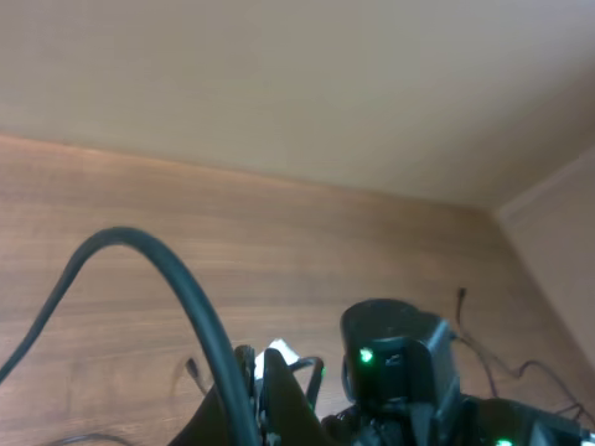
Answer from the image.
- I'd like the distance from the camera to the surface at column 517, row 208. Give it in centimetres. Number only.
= 100.4
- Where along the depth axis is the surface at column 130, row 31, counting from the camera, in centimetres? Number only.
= 40.4
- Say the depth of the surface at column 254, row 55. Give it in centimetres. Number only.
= 47.4
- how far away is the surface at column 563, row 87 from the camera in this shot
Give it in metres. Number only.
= 0.703
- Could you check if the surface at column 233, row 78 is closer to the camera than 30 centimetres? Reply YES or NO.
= NO
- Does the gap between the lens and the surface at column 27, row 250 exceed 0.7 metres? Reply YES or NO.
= NO
